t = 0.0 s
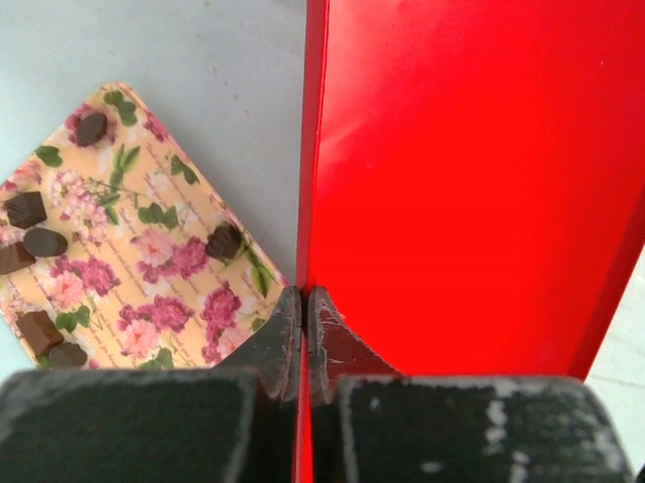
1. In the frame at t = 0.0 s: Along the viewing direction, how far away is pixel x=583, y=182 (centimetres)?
18.9 centimetres.
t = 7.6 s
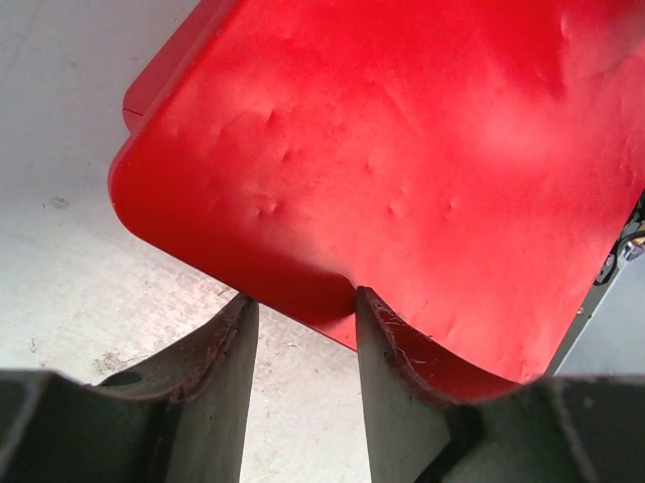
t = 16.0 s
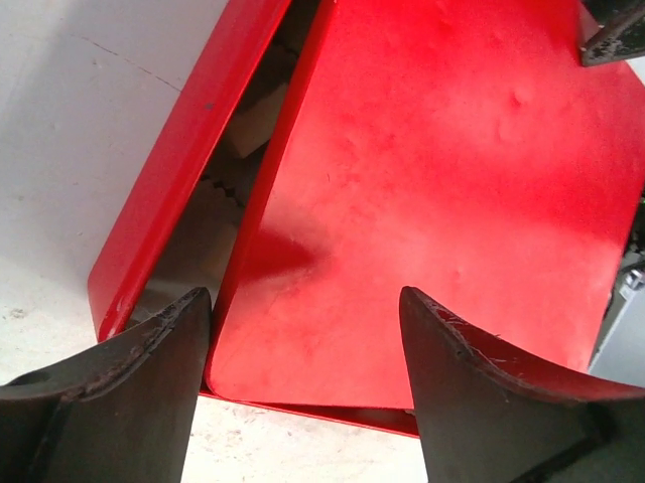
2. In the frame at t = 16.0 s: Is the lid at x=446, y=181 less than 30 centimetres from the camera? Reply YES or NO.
YES.
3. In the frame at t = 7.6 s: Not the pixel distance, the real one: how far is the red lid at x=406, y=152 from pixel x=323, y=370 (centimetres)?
15.3 centimetres.
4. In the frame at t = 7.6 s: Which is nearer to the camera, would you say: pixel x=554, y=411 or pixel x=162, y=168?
Pixel x=554, y=411.
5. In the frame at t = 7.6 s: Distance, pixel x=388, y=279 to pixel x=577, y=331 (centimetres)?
38.8 centimetres.
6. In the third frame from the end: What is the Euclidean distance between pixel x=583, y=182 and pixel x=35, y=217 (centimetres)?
40.5 centimetres.
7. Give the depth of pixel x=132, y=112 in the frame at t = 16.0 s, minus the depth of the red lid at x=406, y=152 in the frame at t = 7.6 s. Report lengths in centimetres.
2.6 centimetres.
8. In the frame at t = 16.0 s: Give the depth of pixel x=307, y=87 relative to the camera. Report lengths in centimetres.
13.5 centimetres.
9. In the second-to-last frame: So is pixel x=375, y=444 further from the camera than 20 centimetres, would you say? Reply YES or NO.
NO.
